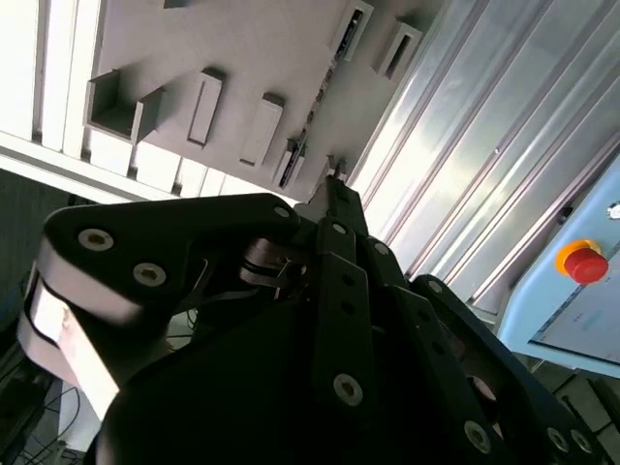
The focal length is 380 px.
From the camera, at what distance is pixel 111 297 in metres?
0.07

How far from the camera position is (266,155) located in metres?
0.31

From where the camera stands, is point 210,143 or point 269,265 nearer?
point 269,265

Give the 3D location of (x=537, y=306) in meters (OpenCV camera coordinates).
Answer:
(0.215, 0.072, 0.359)

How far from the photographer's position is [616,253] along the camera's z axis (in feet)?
1.08

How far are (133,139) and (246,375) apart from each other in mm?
251

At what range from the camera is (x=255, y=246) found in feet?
0.35

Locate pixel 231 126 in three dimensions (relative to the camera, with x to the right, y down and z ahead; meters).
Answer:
(-0.062, -0.082, 0.303)

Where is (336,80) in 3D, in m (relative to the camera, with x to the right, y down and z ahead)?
(0.021, -0.111, 0.285)

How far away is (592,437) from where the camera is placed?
85 mm

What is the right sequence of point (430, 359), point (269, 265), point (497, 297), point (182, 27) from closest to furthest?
1. point (430, 359)
2. point (269, 265)
3. point (182, 27)
4. point (497, 297)

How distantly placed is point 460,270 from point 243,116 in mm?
255

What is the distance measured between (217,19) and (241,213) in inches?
8.58

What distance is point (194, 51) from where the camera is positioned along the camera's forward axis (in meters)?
0.27

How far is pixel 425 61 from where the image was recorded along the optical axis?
0.28 metres

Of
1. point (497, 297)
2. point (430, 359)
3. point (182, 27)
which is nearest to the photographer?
point (430, 359)

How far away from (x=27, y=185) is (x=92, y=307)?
1.48m

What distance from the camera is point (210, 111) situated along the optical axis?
11.38 inches

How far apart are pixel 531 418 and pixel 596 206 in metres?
0.29

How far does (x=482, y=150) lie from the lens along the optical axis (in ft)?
1.04

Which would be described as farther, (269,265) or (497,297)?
(497,297)

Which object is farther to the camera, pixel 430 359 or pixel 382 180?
pixel 382 180
